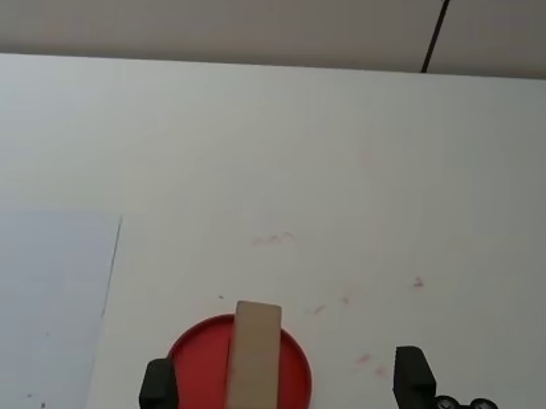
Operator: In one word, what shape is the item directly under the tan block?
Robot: Round
Operator: Is the spot at pixel <387, 52> set back farther from the camera than the point located at <249, 371>?
Robot: Yes.
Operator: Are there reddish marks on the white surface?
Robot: Yes, several small ones.
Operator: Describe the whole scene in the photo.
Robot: A white surface with several faint reddish marks fills most of the view, with a pale sheet-like area at the left. Near the bottom, a tan rectangular block rests on a round red object. Dark gripper fingers poke in at the bottom edge, on either side of the block.
